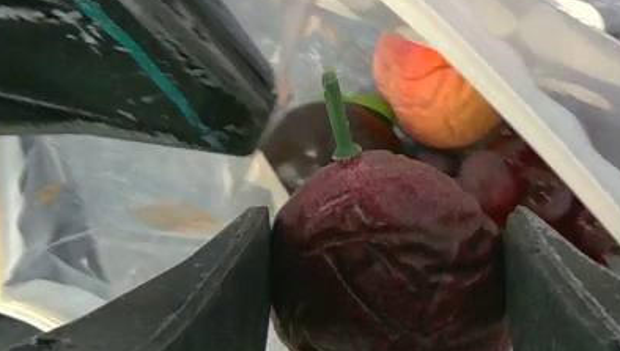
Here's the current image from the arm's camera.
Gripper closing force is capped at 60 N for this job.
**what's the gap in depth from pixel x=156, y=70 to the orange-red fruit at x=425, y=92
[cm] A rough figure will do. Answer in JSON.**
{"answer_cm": 16}

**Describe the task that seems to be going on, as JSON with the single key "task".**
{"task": "gripping a dark maroon fruit-like item to pick it up or put it down"}

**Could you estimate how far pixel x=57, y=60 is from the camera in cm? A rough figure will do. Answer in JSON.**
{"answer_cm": 11}

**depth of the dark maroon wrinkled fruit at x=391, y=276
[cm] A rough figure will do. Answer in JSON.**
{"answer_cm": 13}

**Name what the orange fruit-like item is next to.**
Dark red, grape-like items

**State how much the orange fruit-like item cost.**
The photo doesn't show a price, so I can't tell what it cost.

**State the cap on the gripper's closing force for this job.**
The gripper's closing force is capped at 60 N.

